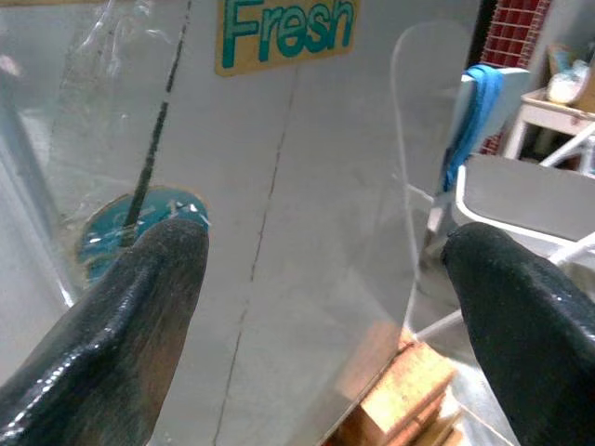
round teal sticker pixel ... 115,223
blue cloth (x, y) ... 477,108
